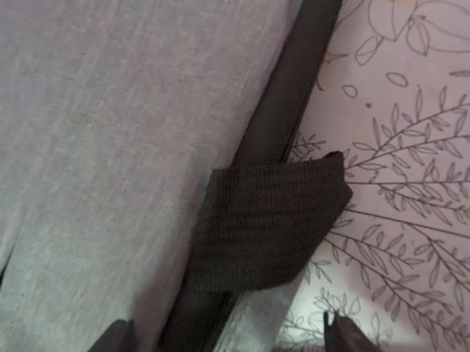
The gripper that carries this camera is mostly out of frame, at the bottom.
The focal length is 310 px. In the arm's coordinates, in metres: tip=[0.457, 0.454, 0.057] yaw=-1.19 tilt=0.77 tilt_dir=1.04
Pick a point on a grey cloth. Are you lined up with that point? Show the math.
Grey cloth: pixel (55, 109)
Where the gripper would land if lowered straight down: (253, 325)
Gap right in the picture ≈ -0.066 m
Gap up in the picture ≈ 0.072 m
Picture right, in the arm's axes = (cos(yaw), sin(yaw)) = (cos(-1.19), sin(-1.19)) = (0.372, -0.928)
Picture up, in the arm's axes = (-sin(yaw), cos(yaw)) = (0.928, 0.372)
Move = gap right · picture right + gap up · picture up = -0.066 · (0.372, -0.928) + 0.072 · (0.928, 0.372) = (0.042, 0.088) m
Goal = tip + move = (0.457, 0.454) + (0.042, 0.088) = (0.499, 0.542) m
Distance to move = √(0.042² + 0.088²) = 0.098 m
Lined up (within 0.02 m)? 0.098 ≥ 0.02, so no
